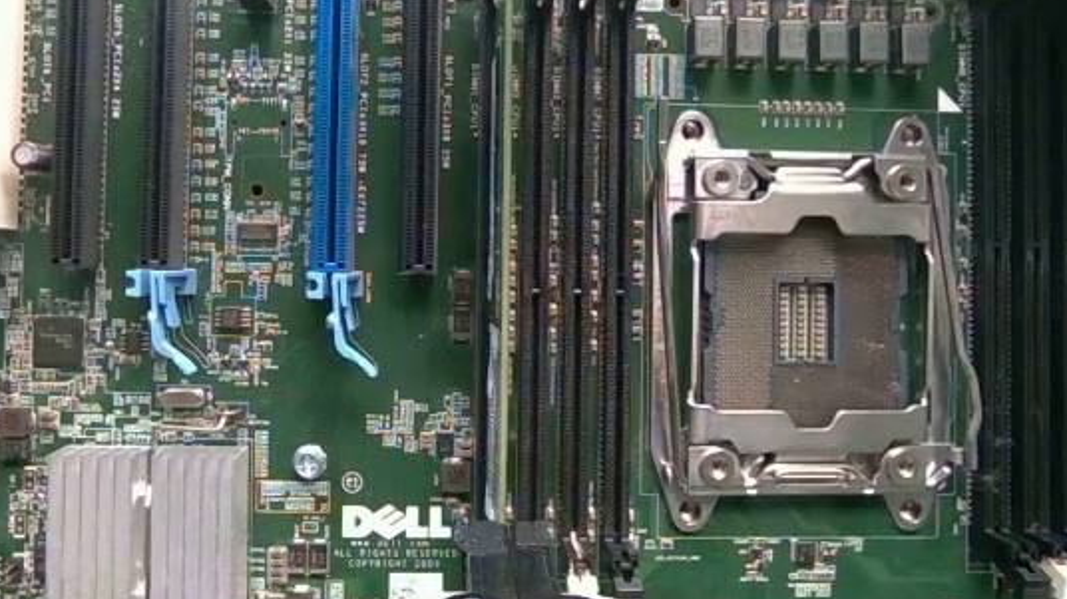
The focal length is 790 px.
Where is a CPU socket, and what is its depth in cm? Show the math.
Pixel: (803, 313)
Edge pixels: (808, 154), (808, 494)
Apparent span = 494 − 154 = 340 px
Physical span ≈ 8.3 cm
Depth = focal length × physical span / apparent span = 790 × 8.3 / 340 = 19.3 cm
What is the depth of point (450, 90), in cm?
19.5
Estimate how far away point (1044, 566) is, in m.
0.18
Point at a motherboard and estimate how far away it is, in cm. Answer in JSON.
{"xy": [383, 170], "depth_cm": 19.3}
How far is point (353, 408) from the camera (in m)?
0.19
